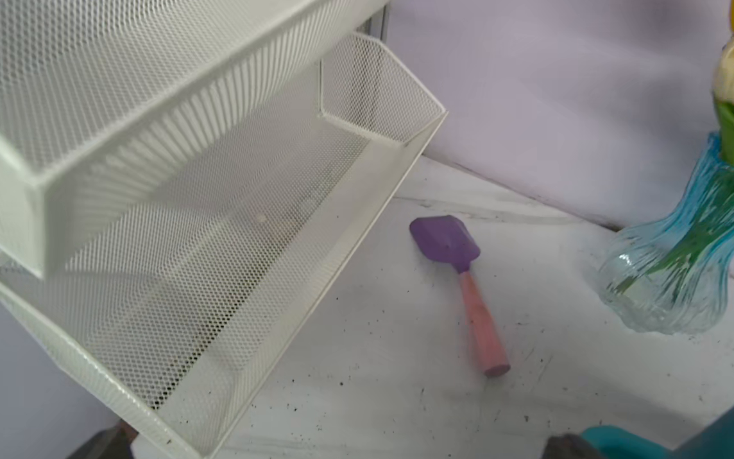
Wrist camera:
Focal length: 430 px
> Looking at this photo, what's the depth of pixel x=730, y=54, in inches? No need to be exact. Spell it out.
Eleven inches.
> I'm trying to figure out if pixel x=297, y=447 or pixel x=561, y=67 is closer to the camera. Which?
Pixel x=297, y=447.
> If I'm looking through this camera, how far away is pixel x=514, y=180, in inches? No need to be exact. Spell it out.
Twenty-four inches.
